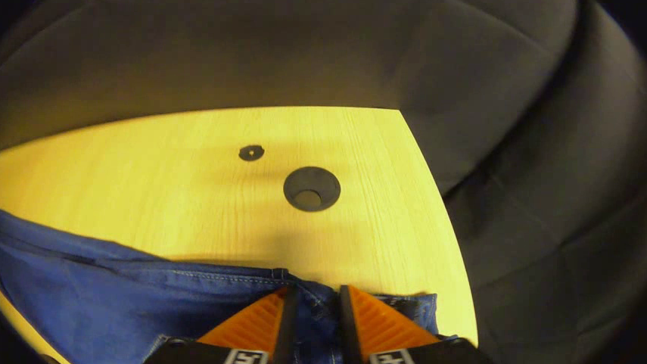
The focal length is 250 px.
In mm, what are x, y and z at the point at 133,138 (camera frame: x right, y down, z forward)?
(-238, -64, 232)

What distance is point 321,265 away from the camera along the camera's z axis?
0.180 meters

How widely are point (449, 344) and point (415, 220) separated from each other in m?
0.157

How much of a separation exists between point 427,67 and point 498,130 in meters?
0.212

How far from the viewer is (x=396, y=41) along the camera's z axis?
0.664 ft

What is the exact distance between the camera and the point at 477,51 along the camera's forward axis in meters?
0.205

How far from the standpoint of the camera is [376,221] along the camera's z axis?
0.210m

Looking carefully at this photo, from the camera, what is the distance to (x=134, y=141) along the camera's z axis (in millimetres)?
229

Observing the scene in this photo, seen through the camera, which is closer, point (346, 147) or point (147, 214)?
point (147, 214)

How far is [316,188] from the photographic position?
22.4 centimetres

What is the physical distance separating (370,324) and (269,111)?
0.898 ft

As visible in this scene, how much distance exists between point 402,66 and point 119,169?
348 millimetres

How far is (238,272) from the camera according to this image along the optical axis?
0.488 feet

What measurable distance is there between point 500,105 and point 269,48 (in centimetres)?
34.1

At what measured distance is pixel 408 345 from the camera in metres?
0.072

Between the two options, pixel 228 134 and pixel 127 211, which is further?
pixel 228 134

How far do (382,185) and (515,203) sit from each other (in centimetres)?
33.5

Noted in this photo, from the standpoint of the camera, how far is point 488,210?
416mm

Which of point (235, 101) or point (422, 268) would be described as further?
point (235, 101)

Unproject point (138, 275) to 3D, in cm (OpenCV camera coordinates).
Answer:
(-13.9, 8.1, 13.1)

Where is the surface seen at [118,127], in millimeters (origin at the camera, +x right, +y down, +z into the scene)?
(-288, -89, 243)
